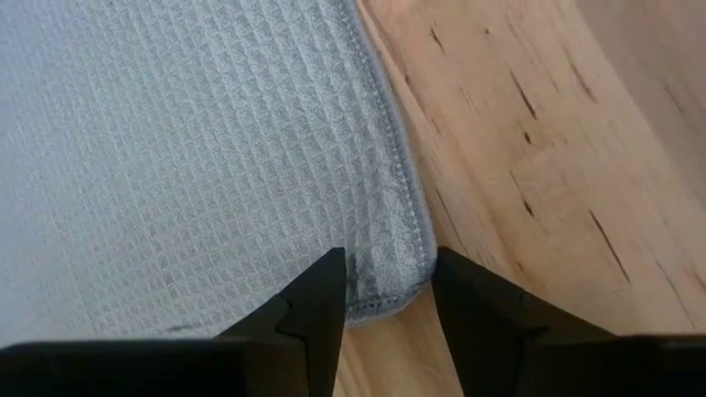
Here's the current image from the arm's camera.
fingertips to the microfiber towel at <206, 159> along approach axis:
4.2 cm
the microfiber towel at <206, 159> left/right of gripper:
left
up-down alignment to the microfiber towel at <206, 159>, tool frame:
up: 2.2 cm
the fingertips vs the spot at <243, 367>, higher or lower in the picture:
higher
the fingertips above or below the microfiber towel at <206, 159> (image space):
below
